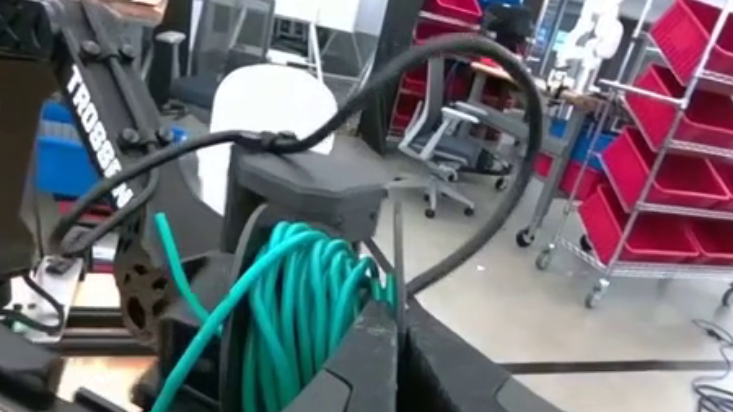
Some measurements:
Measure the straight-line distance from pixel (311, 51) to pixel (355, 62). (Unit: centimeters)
47 centimeters
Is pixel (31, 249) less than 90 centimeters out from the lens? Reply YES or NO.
YES
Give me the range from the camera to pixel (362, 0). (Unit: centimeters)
478 centimeters
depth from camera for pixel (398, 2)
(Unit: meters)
4.39 meters
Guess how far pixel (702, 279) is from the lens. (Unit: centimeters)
359 centimeters
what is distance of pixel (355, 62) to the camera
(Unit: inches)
196 inches
